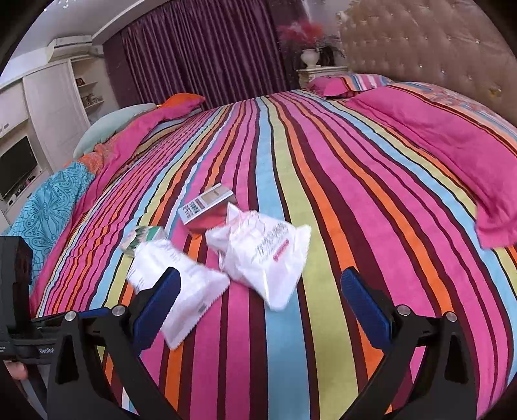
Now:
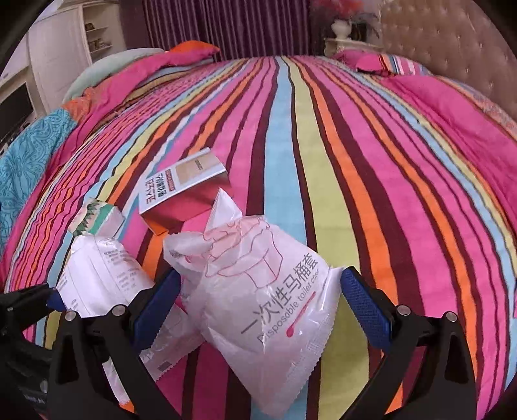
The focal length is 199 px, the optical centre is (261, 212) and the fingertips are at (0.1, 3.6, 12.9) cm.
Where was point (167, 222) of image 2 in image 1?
[201, 230]
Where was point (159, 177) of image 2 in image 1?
[191, 204]
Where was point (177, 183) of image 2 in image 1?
[205, 204]
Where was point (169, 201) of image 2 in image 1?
[201, 216]
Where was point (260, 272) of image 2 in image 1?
[255, 232]
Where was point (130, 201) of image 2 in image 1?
[169, 223]
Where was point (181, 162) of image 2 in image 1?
[202, 194]
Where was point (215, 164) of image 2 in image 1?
[226, 191]
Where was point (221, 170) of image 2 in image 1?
[231, 193]
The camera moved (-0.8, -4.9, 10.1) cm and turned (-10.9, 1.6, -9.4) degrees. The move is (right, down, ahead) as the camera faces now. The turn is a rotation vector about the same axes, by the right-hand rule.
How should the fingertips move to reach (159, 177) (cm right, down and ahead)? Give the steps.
In image 1: (191, 204)
Lens distortion: too large to triangulate
Depth ≈ 16.1 cm
Right of the camera ≈ -9.3 cm
Down from the camera ≈ -3.2 cm
Offset = (right, down, depth) − fingertips = (-9.3, -3.2, 16.1) − (0.1, 3.6, 12.9) = (-9.4, -6.8, 3.2) cm
Between the fingers? no
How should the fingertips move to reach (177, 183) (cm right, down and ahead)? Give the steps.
In image 1: (205, 204)
Lens distortion: small
With the camera's turn undone = (205, 204) rotated by (10.9, -1.6, 9.4) degrees = (202, 155)
Shift in y = 155 − 183 = -28 px
Pixels from centre = 155 − 212 = -57 px
Depth = (focal length × move down − pixels from centre × move ahead) ÷ shift = (199 × (-4.9) − (-57) × 10.1) ÷ (-28) = (-975.1 − (-575.7)) ÷ (-28) = -399.4 ÷ (-28) = 14.3 cm
Right of the camera ≈ -6.5 cm
Down from the camera ≈ -2.3 cm
Offset = (right, down, depth) − fingertips = (-6.5, -2.3, 14.3) − (0.1, 3.6, 12.9) = (-6.6, -5.9, 1.4) cm
Between the fingers? no
